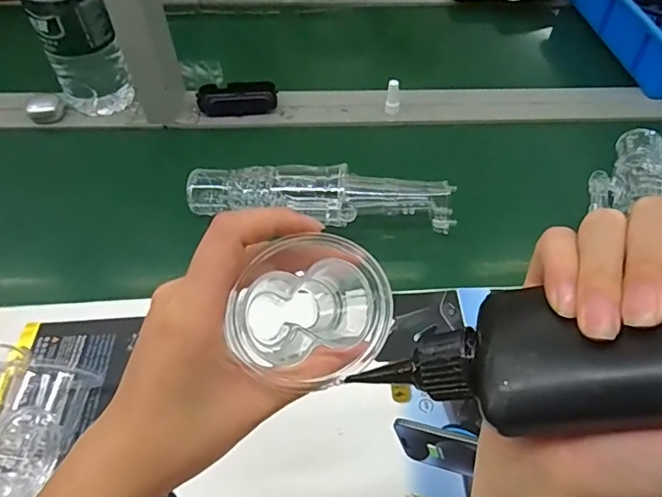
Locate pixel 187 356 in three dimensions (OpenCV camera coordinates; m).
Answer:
(-0.055, 0.042, 0.203)

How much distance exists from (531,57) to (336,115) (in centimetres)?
52.4

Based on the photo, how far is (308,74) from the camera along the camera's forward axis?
41.60 inches

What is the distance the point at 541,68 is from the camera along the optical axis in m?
1.036

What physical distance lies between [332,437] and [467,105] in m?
0.535

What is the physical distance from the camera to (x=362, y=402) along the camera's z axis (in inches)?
17.93

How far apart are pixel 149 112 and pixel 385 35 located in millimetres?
520

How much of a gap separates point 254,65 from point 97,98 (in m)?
0.358

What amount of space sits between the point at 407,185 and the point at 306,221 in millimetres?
384

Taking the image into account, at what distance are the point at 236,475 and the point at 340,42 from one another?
0.852 meters

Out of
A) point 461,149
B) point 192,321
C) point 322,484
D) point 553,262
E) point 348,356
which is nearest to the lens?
point 553,262

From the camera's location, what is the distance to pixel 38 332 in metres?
0.513

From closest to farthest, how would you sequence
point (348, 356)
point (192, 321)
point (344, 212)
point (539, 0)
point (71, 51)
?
point (192, 321) → point (348, 356) → point (344, 212) → point (71, 51) → point (539, 0)

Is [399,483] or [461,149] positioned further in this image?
[461,149]

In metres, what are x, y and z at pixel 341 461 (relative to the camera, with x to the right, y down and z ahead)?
(0.009, 0.177, 0.423)

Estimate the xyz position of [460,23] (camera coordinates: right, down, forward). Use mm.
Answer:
(261, -450, 999)

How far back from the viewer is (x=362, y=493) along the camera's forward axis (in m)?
0.408

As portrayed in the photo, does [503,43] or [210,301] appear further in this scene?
[503,43]

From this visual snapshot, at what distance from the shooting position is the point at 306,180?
0.566 meters

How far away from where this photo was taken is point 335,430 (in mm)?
437

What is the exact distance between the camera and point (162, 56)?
693 mm

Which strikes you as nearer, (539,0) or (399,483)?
(399,483)

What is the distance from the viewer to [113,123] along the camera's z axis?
2.438ft
